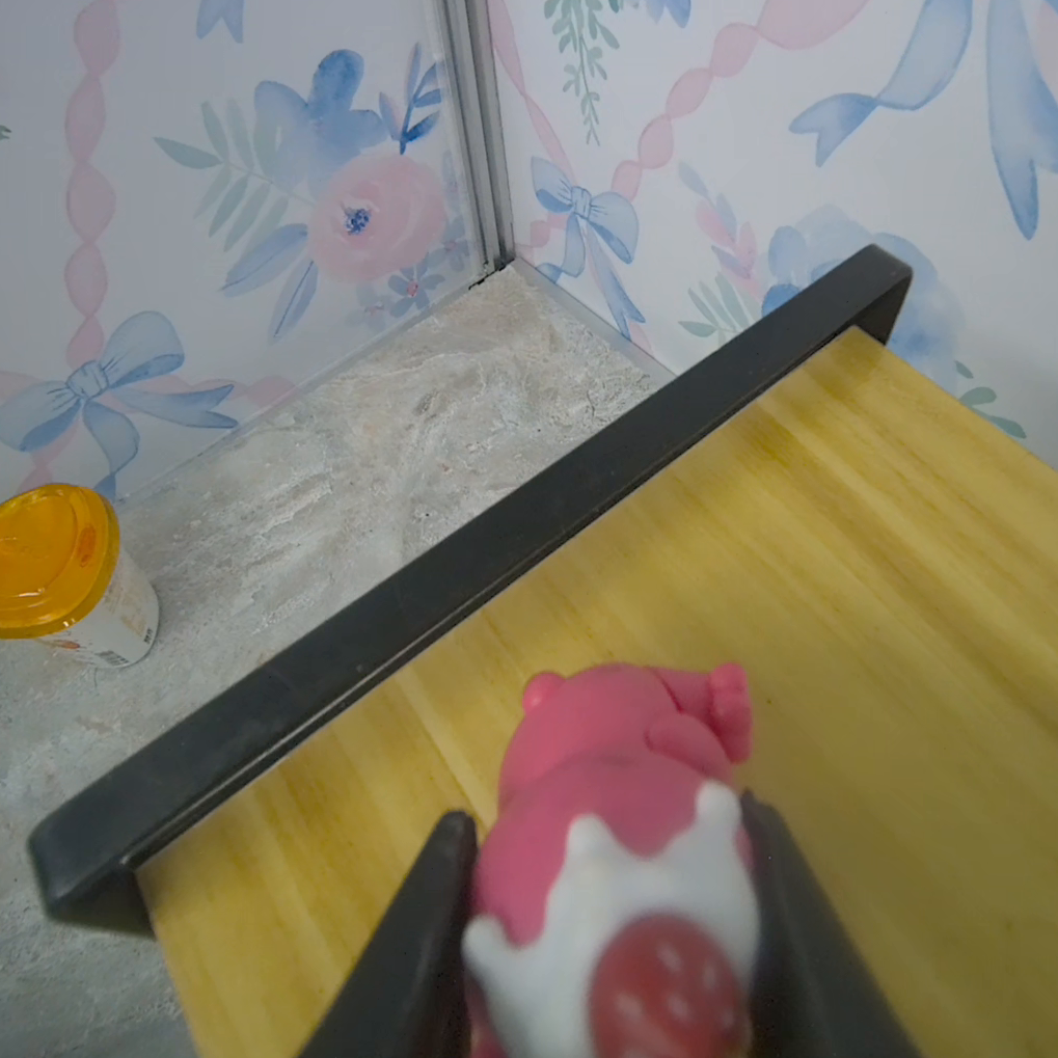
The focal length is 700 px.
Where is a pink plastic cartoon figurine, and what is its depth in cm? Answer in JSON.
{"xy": [612, 936], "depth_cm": 6.7}
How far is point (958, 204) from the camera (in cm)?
39.4
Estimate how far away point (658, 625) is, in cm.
14.6
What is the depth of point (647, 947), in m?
0.067
